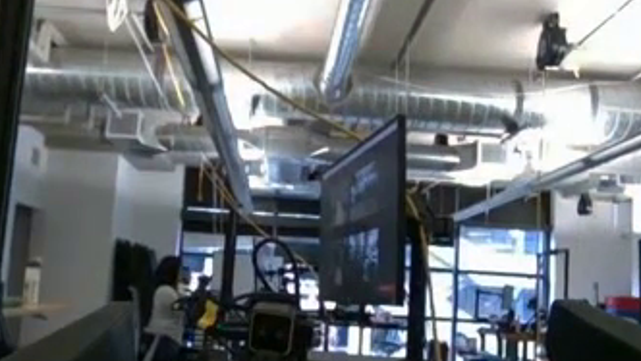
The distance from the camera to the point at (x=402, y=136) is 49 inches.
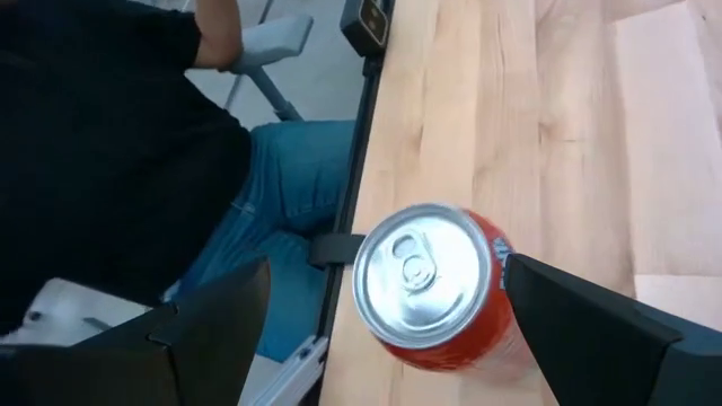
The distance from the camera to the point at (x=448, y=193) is 11 inches.
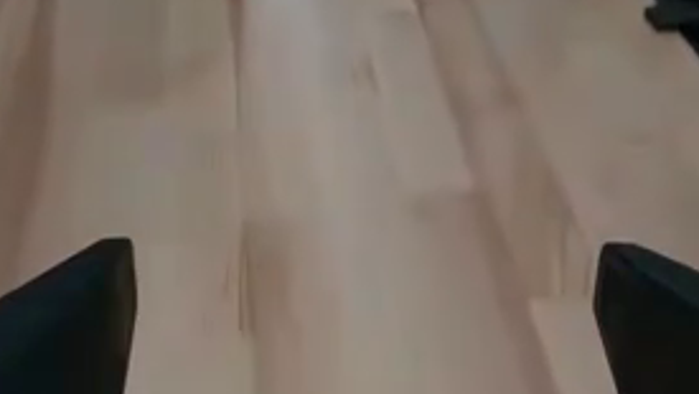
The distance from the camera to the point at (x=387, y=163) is 19 inches.
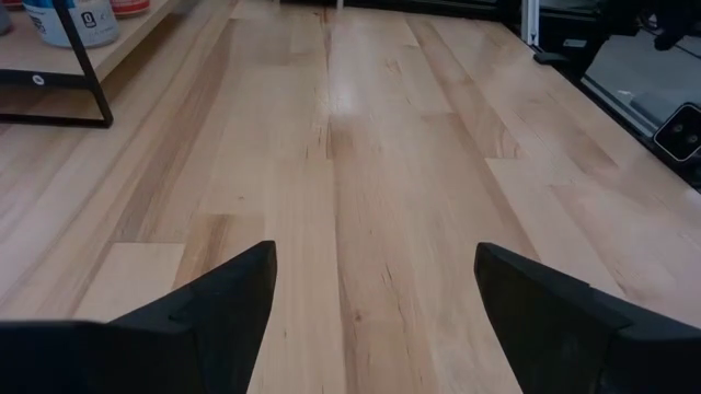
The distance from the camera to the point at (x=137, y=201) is 9 inches.
